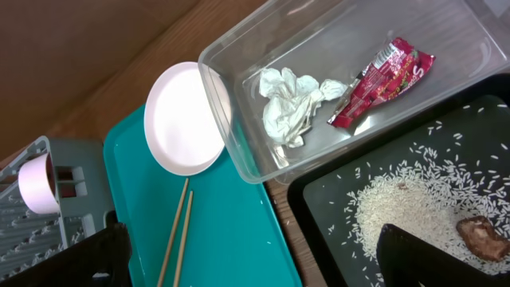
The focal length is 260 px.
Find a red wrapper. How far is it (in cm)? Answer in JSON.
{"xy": [401, 64], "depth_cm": 30.8}
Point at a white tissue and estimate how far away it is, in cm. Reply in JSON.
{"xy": [295, 94], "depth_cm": 35.8}
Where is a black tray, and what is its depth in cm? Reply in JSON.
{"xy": [314, 210], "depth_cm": 34.7}
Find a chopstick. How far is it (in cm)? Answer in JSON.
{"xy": [183, 195], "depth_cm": 44.0}
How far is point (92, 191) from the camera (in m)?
0.487
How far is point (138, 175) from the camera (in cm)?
49.6
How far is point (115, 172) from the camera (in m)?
0.520
